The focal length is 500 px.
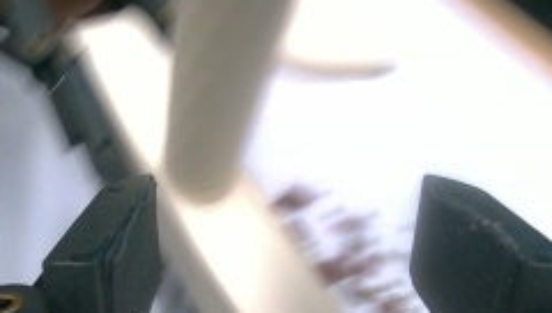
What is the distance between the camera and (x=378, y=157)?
0.361m

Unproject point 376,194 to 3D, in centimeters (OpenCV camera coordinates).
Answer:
(6.5, 2.5, 33.1)

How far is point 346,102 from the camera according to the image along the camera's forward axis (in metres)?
0.407

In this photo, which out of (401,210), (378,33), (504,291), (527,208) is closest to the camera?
(504,291)

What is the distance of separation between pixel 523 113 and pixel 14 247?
0.404 meters

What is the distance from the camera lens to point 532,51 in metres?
0.566

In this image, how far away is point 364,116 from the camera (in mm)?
397

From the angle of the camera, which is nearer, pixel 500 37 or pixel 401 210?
pixel 401 210

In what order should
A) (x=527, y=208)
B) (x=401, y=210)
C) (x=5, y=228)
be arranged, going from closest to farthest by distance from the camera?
1. (x=5, y=228)
2. (x=401, y=210)
3. (x=527, y=208)

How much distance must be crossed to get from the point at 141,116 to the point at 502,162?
0.320 metres

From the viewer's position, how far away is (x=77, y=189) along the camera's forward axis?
11.32 inches

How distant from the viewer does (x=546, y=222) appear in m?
0.341

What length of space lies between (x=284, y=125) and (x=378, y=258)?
12.7 cm

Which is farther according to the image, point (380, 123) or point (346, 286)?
point (380, 123)

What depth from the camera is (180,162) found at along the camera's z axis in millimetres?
107

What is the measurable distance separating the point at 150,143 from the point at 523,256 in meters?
0.096

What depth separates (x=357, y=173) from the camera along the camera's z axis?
34.3cm

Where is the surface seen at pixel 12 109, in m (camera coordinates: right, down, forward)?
(-0.178, -0.032, 0.331)

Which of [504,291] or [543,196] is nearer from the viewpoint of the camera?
[504,291]

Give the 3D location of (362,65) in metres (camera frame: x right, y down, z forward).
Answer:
(0.072, -0.076, 0.436)

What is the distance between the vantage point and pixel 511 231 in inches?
3.11

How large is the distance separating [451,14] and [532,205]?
290mm

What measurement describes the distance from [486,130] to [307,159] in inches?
6.44
